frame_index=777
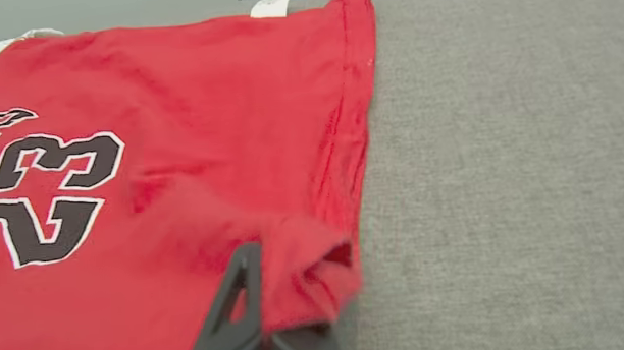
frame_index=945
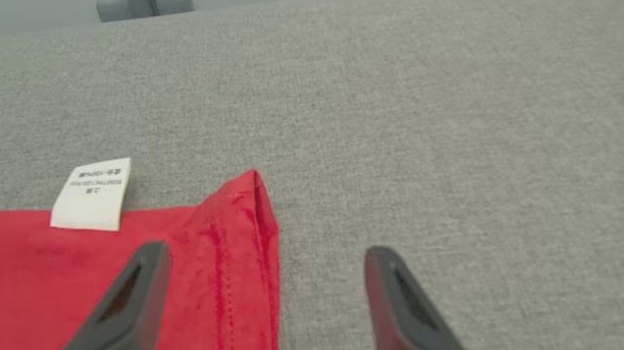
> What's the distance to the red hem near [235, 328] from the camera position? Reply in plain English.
The distance between the camera and the red hem near [235, 328] comes out to 6.0 inches.
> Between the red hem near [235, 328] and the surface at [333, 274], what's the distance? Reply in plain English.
Measured point to point, the red hem near [235, 328] and the surface at [333, 274] are 1.5 inches apart.
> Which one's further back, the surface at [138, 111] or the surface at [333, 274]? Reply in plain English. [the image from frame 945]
Of the surface at [138, 111] and the surface at [333, 274], the more distant from the viewpoint is the surface at [138, 111].
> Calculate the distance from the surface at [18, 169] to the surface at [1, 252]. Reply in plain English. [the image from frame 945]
Going straight from the surface at [18, 169] to the surface at [1, 252] covers 2.1 inches.
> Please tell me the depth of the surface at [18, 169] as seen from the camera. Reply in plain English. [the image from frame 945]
The z-distance from the camera to the surface at [18, 169] is 8.3 inches.
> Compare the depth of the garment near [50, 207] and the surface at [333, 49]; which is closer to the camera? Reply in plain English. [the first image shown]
Depth-wise, of the garment near [50, 207] and the surface at [333, 49], the nearer is the garment near [50, 207].
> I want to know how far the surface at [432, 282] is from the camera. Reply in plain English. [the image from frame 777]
Seen from the camera, the surface at [432, 282] lies at a depth of 7.3 inches.
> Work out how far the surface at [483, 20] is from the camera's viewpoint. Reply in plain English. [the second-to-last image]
By my estimate, the surface at [483, 20] is 12.2 inches from the camera.
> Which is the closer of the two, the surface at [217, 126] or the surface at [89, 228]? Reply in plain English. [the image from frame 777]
Depth-wise, of the surface at [217, 126] and the surface at [89, 228], the nearer is the surface at [89, 228].
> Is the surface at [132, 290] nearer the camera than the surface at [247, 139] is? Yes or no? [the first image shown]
Yes
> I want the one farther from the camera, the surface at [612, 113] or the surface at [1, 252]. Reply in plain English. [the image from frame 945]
When the surface at [612, 113] and the surface at [1, 252] are compared by camera distance, the farther is the surface at [612, 113].
